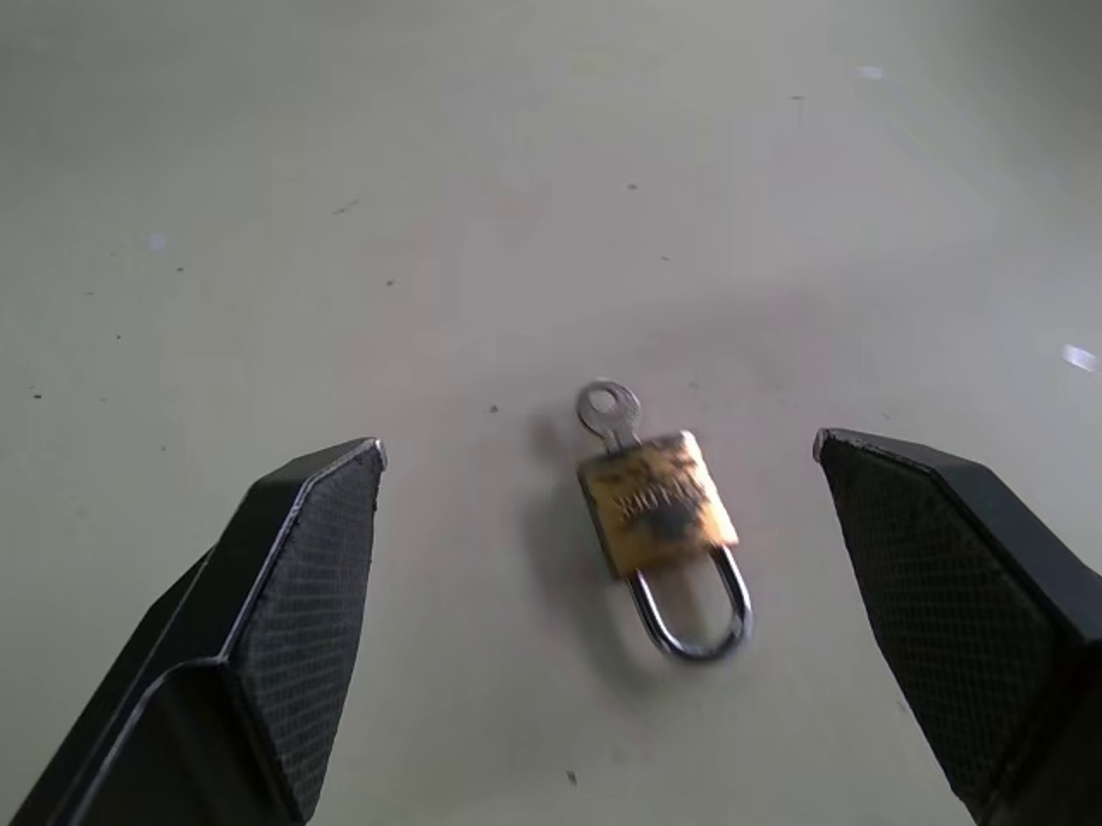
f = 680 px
I need the width of the brass padlock seen at 651,498. A rough figure will do.

The width of the brass padlock seen at 651,498 is 2 cm.

The length of the brass padlock seen at 651,498 is what? A rough figure will do.

The physical length of the brass padlock seen at 651,498 comes to roughly 6 cm.

